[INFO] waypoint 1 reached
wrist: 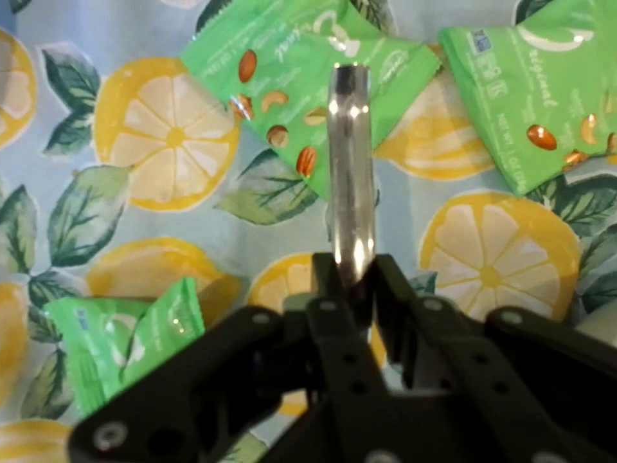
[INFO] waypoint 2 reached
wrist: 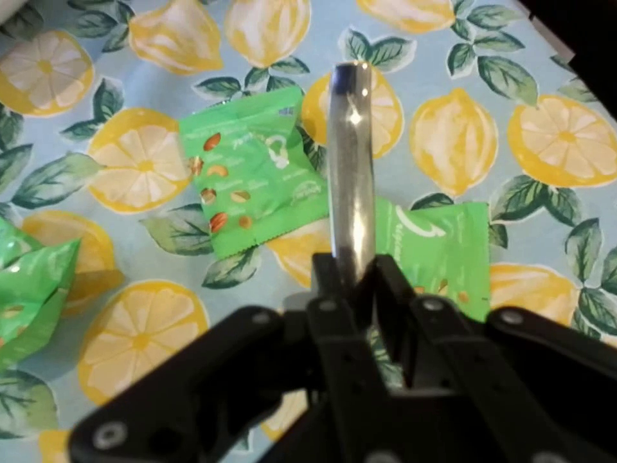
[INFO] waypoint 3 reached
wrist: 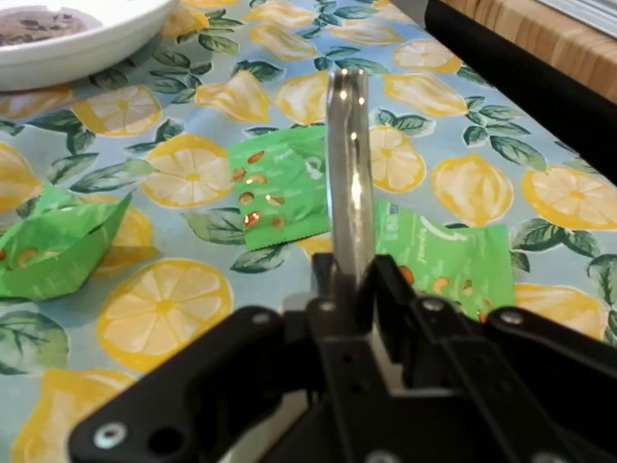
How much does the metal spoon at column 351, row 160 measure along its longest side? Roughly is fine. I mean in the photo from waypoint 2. At its longest, the metal spoon at column 351, row 160 measures roughly 0.08 metres.
